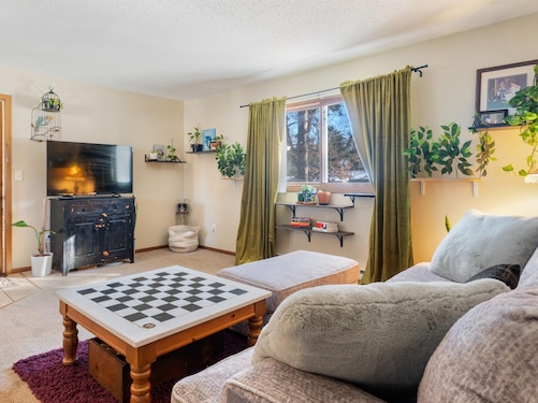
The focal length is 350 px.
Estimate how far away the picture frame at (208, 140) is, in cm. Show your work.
Opposite edges: (209, 128), (209, 150)
Physical size ≈ 34.5 cm
Apparent size = 150 − 128 = 22 px
Depth = focal length × physical size ÷ apparent size = 350 × 34.5 ÷ 22 = 548.9 cm
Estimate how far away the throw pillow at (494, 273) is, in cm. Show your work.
Opposite edges: (470, 277), (517, 285)
Physical size ≈ 17.4 cm
Apparent size = √((517 − 470)² + (285 − 277)²) = 48 px
Depth = focal length × physical size ÷ apparent size = 350 × 17.4 ÷ 48 = 126.9 cm
